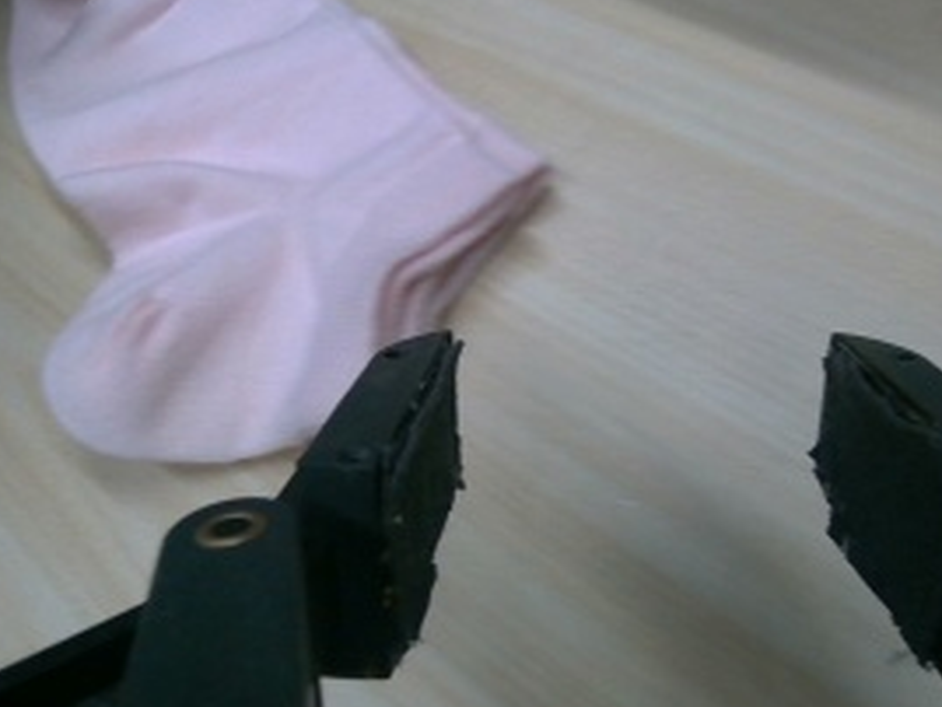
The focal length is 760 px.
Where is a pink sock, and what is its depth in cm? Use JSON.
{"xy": [292, 190], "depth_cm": 17.5}
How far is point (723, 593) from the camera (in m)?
0.126
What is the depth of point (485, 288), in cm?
16.0
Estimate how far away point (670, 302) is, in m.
0.151
